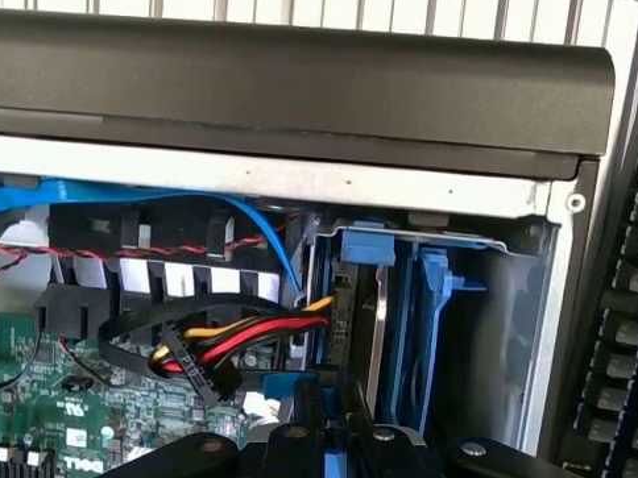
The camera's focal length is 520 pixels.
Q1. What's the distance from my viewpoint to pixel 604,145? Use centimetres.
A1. ~14.1 cm.

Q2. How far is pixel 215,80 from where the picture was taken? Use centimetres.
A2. ~14.3 cm.

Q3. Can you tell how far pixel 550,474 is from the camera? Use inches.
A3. ~3.8 in.

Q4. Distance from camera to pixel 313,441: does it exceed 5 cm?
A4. Yes.

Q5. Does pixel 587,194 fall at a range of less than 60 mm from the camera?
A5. No.

